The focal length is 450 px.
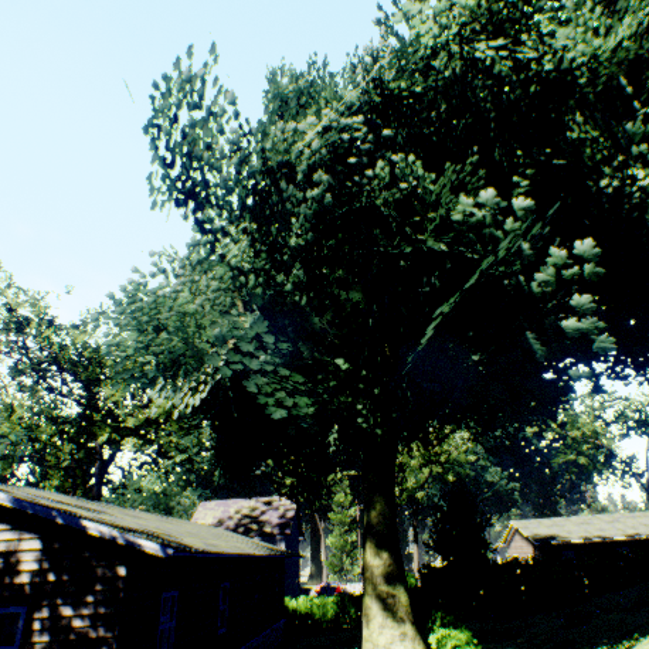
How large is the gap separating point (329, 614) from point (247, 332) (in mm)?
23387

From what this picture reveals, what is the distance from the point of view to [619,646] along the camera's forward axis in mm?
11766

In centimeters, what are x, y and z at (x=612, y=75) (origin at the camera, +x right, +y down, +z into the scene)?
(1124, -960, 1747)

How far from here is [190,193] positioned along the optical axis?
13.4 metres

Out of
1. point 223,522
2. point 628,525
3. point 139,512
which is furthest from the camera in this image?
point 223,522

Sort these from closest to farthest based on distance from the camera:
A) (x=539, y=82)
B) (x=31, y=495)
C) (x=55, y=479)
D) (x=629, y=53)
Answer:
(x=31, y=495) < (x=539, y=82) < (x=629, y=53) < (x=55, y=479)

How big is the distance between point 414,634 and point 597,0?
2703 cm

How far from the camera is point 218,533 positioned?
2240cm

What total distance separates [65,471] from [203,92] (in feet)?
96.3

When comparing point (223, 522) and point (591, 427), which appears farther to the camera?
point (591, 427)

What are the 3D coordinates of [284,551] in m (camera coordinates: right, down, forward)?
(-2.13, 12.42, 24.08)

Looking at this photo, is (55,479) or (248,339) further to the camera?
(55,479)

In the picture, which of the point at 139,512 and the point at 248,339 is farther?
the point at 139,512

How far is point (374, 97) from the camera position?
503 inches

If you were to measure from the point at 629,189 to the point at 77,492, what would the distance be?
38.3 metres

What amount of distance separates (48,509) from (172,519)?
42.8ft

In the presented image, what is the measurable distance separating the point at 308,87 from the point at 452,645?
17.2m

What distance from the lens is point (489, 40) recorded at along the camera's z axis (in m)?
12.4

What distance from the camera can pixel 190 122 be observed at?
11513mm

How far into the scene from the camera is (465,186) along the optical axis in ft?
46.0

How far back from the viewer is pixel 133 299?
799 inches

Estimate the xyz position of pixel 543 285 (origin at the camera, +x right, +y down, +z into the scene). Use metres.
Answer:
(5.26, -0.91, 10.55)

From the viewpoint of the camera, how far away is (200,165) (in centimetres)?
1189
